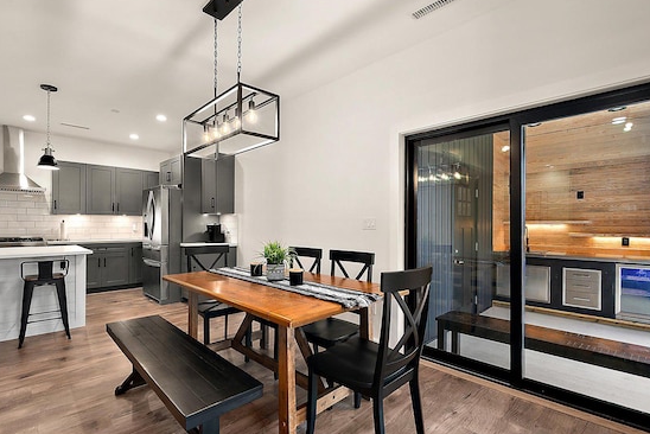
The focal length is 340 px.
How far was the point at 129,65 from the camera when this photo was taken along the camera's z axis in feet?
11.5

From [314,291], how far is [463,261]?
1585 mm

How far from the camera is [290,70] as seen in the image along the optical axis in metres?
3.64

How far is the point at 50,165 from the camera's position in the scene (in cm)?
459

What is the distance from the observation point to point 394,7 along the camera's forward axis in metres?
2.60

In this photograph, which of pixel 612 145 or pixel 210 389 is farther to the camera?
pixel 612 145

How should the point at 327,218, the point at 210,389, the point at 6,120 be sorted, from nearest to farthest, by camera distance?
the point at 210,389
the point at 327,218
the point at 6,120

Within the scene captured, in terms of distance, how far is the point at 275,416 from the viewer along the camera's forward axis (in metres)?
2.22

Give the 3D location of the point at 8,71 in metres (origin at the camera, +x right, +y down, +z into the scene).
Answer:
(-3.42, -1.57, 3.58)

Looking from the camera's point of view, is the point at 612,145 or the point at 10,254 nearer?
the point at 612,145

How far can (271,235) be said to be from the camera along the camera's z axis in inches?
189

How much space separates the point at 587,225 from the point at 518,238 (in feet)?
3.13

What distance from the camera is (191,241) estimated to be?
5611 millimetres

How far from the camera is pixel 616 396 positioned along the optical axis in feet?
7.76

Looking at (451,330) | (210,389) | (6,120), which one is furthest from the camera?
(6,120)

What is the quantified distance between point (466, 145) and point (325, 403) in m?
2.42

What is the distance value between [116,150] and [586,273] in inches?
310

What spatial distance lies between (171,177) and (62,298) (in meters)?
2.80

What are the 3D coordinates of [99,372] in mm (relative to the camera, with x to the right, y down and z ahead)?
(-1926, 1327, 2831)

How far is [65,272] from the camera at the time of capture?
3.95 metres

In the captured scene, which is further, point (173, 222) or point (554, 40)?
point (173, 222)

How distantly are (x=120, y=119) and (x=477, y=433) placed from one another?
5914mm

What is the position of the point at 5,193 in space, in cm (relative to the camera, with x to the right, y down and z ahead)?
(-542, -39, 561)
